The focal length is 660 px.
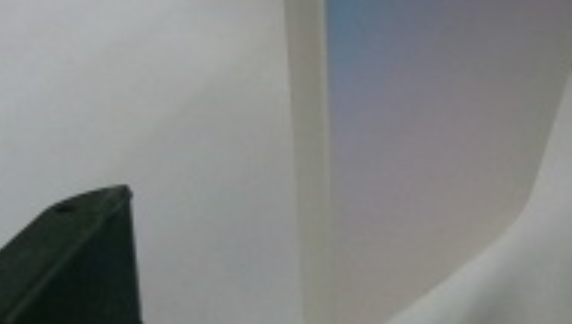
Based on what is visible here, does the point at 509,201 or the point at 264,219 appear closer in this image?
the point at 509,201

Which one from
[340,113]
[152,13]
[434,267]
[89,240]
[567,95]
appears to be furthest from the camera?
[152,13]

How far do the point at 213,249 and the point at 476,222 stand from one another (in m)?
0.097

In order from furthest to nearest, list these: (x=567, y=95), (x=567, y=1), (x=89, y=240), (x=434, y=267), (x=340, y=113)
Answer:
(x=567, y=95)
(x=434, y=267)
(x=567, y=1)
(x=340, y=113)
(x=89, y=240)

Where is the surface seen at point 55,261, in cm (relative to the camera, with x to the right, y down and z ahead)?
(-2.6, 1.1, 7.7)

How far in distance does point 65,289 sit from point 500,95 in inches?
3.89

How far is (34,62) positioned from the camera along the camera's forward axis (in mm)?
318

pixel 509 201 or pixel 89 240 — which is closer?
pixel 89 240

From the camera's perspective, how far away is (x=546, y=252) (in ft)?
0.692

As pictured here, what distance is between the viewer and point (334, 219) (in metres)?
0.121

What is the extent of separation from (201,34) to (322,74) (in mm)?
232

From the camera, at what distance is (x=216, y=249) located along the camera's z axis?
228 millimetres

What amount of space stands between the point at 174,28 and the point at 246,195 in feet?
0.396

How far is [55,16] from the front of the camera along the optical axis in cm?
34.6

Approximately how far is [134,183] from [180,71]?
0.225 ft

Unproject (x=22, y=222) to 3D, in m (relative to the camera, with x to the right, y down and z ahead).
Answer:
(-0.096, 0.022, 0.246)

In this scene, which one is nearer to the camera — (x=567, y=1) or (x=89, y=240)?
(x=89, y=240)

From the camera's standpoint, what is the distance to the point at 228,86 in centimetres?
29.1

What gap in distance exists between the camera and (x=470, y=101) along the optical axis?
131 mm

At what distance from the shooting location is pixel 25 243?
0.082 meters

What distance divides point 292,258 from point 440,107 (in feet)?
0.359

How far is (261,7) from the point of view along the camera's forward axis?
33.3 centimetres

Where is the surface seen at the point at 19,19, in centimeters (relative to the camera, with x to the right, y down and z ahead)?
(-13.6, -7.3, 34.8)
